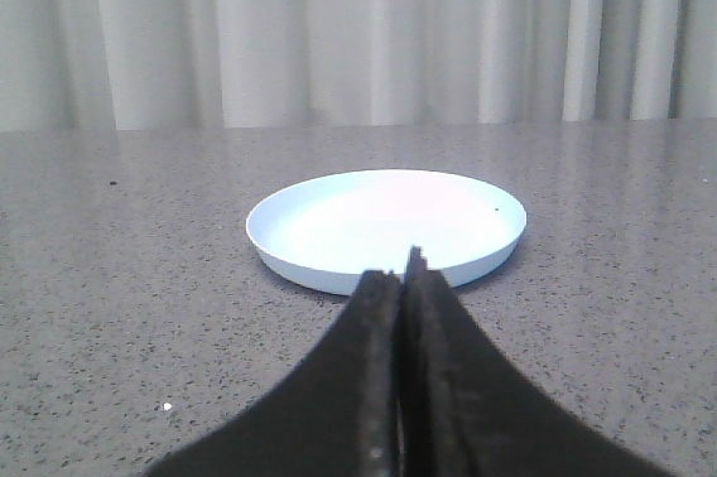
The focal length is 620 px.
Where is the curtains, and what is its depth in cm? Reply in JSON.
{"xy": [379, 13], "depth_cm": 71.0}
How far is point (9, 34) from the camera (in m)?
0.721
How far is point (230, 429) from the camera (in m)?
0.066
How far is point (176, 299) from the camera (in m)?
0.350
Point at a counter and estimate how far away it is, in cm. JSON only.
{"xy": [657, 314], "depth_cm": 32.6}
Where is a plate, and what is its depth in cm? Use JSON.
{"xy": [386, 226], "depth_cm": 44.6}
